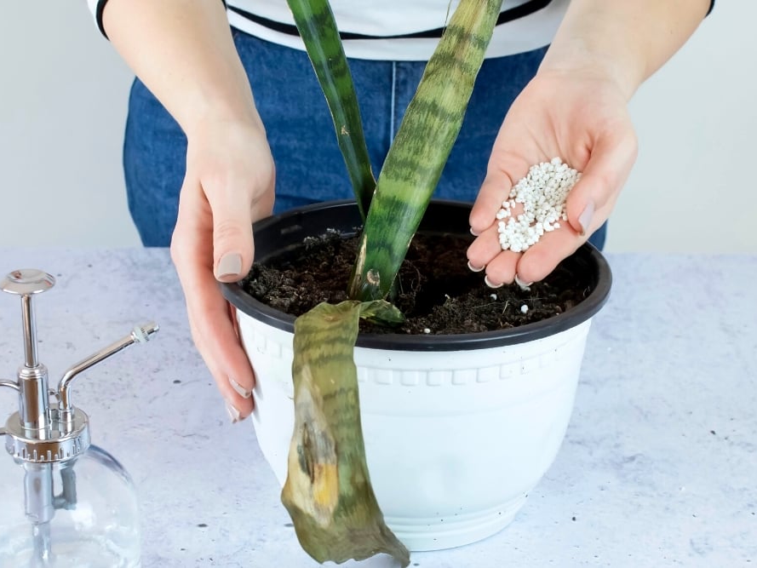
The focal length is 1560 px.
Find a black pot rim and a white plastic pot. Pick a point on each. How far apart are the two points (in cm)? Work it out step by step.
Black pot rim: at (435, 341), depth ~ 87.7 cm
White plastic pot: at (432, 398), depth ~ 90.4 cm
Gap across the image ~ 3.4 cm
Depth gap = 90.4 - 87.7 = 2.7 cm
Total distance = sqrt(gap across the image**2 + depth gap**2) = sqrt(3.4**2 + 2.7**2) = 4.3 cm
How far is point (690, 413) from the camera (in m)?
1.142
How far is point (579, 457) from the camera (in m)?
1.090
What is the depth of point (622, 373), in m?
1.200
